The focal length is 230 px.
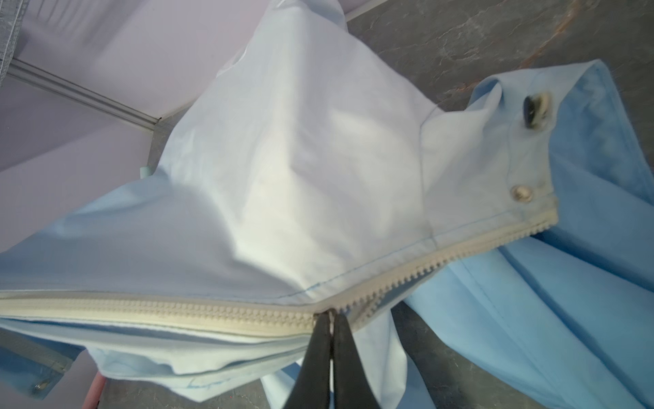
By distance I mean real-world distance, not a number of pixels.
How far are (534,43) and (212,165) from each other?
311 millimetres

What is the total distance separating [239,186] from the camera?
0.151 meters

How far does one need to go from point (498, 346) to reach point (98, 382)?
0.824 metres

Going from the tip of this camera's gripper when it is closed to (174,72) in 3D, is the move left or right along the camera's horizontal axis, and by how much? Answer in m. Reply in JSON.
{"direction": "left", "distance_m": 0.356}

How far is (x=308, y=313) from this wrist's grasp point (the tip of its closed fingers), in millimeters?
10

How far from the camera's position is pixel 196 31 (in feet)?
1.390

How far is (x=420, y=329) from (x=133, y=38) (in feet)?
2.183

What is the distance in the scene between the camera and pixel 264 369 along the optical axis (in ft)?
0.397

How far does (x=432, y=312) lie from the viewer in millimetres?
189

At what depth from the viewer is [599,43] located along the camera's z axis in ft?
0.625

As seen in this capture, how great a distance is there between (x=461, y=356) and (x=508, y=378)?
0.112 ft

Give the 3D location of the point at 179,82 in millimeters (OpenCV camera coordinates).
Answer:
(-368, -261, 559)

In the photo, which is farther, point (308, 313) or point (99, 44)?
point (99, 44)

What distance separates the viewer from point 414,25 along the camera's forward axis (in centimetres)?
28.6

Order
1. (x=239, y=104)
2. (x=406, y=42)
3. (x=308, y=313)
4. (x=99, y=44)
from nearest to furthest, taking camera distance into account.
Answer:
(x=308, y=313) < (x=239, y=104) < (x=406, y=42) < (x=99, y=44)

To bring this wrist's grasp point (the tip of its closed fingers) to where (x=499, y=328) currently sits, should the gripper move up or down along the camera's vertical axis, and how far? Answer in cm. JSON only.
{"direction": "down", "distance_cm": 3.7}

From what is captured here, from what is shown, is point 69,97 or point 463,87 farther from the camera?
point 69,97

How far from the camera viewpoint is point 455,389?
19.5 centimetres

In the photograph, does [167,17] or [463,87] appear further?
[167,17]

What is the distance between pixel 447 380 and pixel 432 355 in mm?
19

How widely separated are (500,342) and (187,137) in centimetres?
33.2

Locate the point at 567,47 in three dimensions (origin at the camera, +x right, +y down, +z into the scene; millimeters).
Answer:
(208, -123, 201)

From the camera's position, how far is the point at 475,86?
0.235 meters

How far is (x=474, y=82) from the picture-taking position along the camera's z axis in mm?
236

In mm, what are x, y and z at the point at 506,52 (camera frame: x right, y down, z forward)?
(173, -133, 226)

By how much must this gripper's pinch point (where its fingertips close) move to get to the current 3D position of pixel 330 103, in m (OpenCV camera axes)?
(0.001, -0.108, 0.057)

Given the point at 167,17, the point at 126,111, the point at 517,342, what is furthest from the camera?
the point at 126,111
